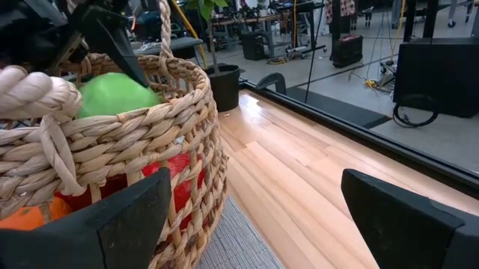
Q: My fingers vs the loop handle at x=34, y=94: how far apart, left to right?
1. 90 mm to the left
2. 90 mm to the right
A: 1
